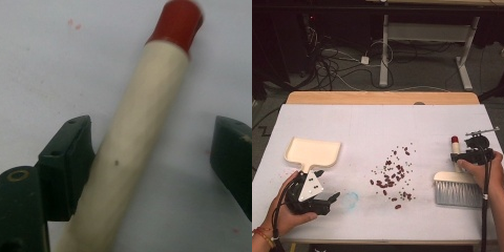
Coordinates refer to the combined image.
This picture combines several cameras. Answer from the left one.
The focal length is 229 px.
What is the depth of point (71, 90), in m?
0.129
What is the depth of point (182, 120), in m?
0.122
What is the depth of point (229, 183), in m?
0.085
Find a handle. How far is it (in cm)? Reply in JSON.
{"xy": [138, 131], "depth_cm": 10.4}
